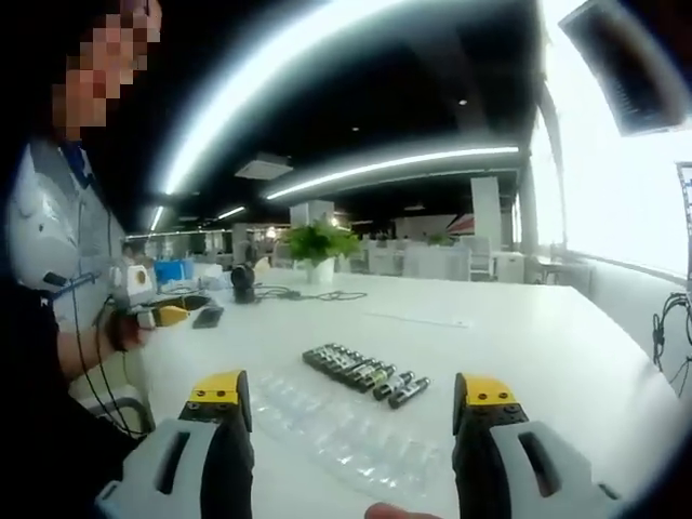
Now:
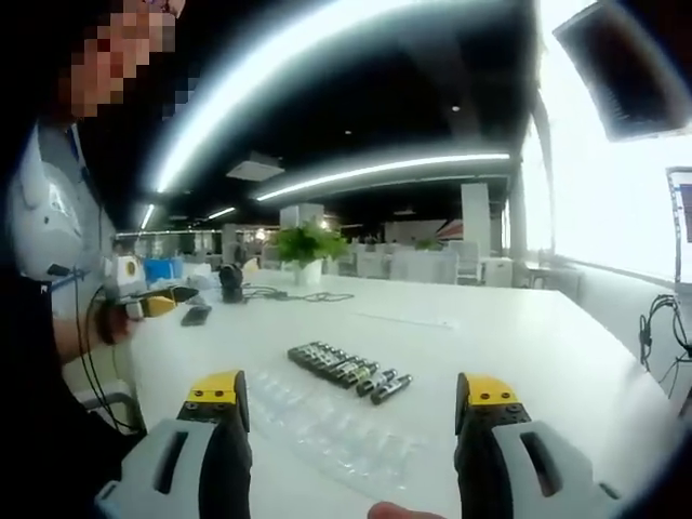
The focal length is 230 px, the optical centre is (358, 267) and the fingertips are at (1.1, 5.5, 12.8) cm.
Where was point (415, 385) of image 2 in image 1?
[433, 388]
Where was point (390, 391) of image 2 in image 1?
[409, 395]
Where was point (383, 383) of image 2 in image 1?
[400, 386]
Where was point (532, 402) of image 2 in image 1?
[544, 399]
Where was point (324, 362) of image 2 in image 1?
[340, 365]
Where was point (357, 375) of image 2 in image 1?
[374, 379]
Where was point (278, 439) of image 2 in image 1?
[294, 445]
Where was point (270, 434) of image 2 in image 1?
[287, 440]
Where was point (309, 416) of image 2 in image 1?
[328, 423]
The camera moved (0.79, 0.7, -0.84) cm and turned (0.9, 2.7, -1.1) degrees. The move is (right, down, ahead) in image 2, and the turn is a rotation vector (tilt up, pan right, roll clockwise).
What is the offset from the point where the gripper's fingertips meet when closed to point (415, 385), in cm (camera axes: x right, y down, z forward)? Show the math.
In image 1: (433, 388)
Lens distortion: too large to triangulate
Estimated depth: about 28.5 cm
Right of the camera: about 8.0 cm
Down from the camera: about 16.6 cm
From the fingertips = (right, down, depth) - fingertips = (8.0, 16.6, 28.5) - (1.1, 5.5, 12.8) = (6.9, 11.1, 15.7) cm
Would closing now pinch that exact spot? no
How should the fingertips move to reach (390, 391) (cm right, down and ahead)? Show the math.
In image 1: (409, 395)
Lens distortion: too large to triangulate
Estimated depth: about 26.1 cm
Right of the camera: about 4.1 cm
Down from the camera: about 16.0 cm
From the fingertips = (right, down, depth) - fingertips = (4.1, 16.0, 26.1) - (1.1, 5.5, 12.8) = (3.0, 10.5, 13.3) cm
Would closing now pinch that exact spot? no
